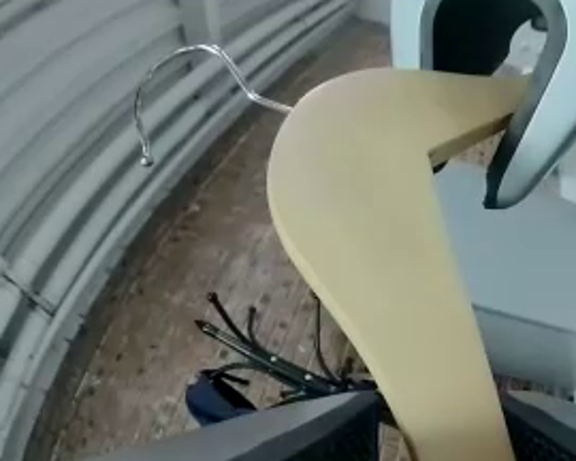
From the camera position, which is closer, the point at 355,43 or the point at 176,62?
the point at 176,62

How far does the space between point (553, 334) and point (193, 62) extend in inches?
91.63

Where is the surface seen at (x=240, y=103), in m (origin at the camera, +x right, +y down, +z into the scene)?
(-0.327, -0.778, 2.053)

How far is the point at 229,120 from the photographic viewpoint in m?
2.045

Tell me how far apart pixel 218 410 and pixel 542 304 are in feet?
2.713

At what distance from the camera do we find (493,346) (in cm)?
81.9

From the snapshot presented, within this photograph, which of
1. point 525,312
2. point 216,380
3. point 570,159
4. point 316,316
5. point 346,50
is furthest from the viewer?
point 346,50

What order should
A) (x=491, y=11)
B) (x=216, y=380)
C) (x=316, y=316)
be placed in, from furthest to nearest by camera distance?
(x=316, y=316) > (x=216, y=380) > (x=491, y=11)

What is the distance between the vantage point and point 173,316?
140.5cm

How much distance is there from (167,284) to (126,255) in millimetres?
287

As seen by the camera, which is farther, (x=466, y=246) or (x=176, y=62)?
(x=176, y=62)

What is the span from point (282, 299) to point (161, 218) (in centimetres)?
76.0

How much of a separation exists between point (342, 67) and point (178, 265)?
190.7cm

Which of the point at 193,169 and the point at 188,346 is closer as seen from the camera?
the point at 188,346

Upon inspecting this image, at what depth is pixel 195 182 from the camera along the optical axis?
1813 millimetres

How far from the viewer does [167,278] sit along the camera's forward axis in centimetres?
150.9

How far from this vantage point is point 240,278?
4.817ft

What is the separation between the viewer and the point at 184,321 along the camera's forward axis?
1.391 meters

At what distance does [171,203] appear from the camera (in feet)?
5.734

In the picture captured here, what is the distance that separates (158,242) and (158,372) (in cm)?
59.9

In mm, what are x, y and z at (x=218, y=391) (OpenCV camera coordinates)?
(-178, 365, 746)

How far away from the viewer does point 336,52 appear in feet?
8.435

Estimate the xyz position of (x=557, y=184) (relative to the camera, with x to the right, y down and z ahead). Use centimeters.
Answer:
(169.4, -32.4, 156.2)
